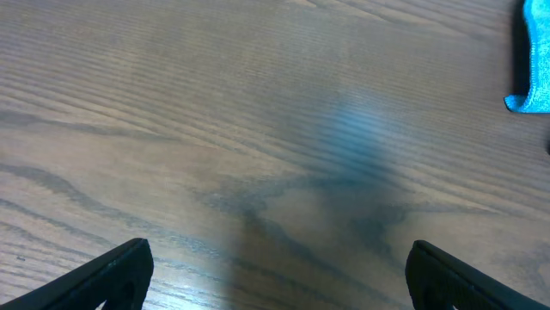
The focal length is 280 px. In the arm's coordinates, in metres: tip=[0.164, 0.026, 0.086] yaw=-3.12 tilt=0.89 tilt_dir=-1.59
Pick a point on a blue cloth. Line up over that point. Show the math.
Blue cloth: pixel (534, 103)
Spot straight below the gripper: (268, 269)
Error right in the picture ≈ 0.223 m
Error up in the picture ≈ 0.131 m
Picture right, in the arm's axes = (cos(yaw), sin(yaw)) = (cos(-3.12), sin(-3.12)) = (-1.000, -0.022)
Picture up, in the arm's axes = (-sin(yaw), cos(yaw)) = (0.022, -1.000)
Move = error right × picture right + error up × picture up = 0.223 × (-1.000, -0.022) + 0.131 × (0.022, -1.000) = (-0.220, -0.136) m
Goal = tip + move = (0.164, 0.026) + (-0.220, -0.136) = (-0.056, -0.110) m
Distance to move = √((-0.220)² + (-0.136)²) = 0.259 m
Lined up before the move (within 0.02 m)? 0.259 ≥ 0.02, so no
